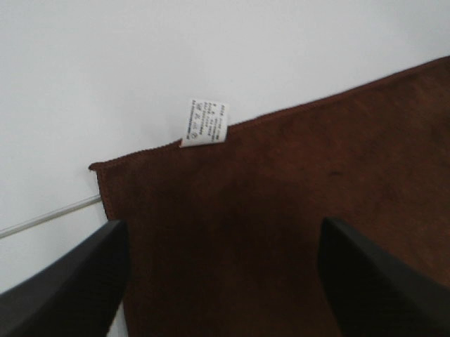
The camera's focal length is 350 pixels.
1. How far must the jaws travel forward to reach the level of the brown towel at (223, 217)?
About 9.3 cm along the axis.
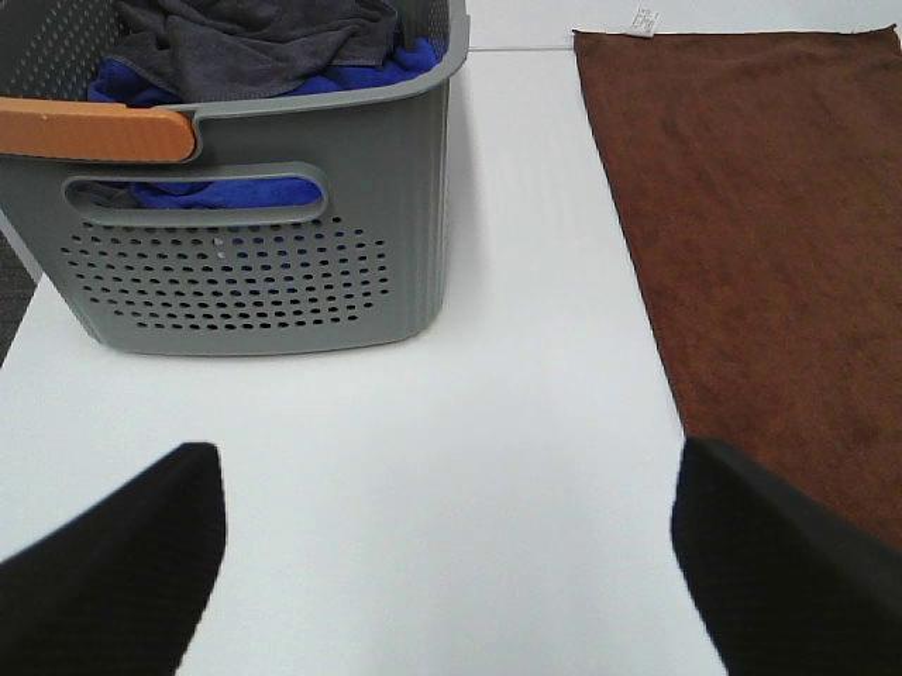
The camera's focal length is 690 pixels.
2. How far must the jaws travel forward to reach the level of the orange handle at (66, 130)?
About 20.4 cm along the axis.
